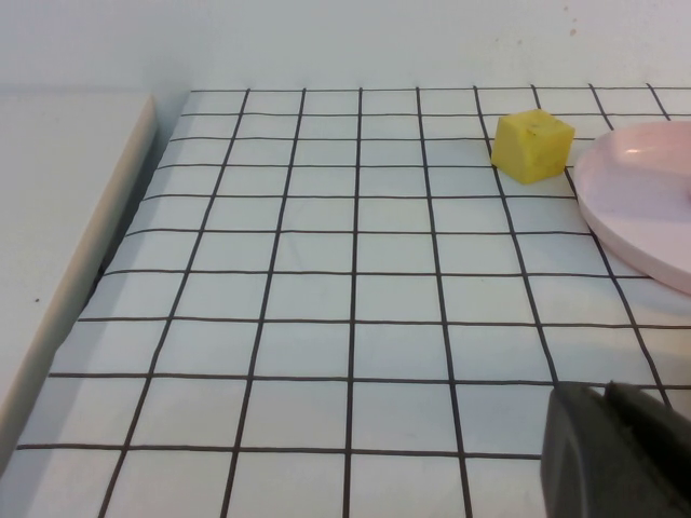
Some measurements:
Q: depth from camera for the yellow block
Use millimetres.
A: 500 mm.
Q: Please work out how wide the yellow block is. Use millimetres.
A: 60 mm.
